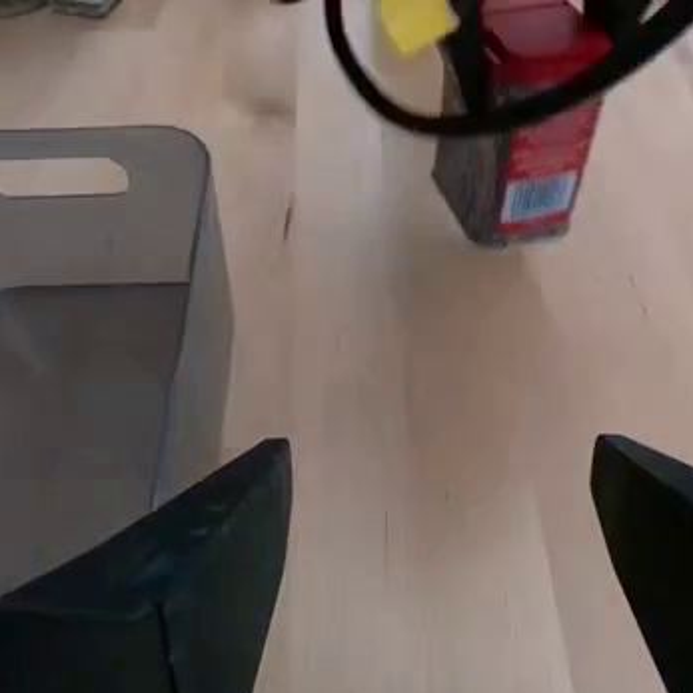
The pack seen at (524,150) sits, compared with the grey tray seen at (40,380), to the right in the photo.
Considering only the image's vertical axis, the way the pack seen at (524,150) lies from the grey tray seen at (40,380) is up.
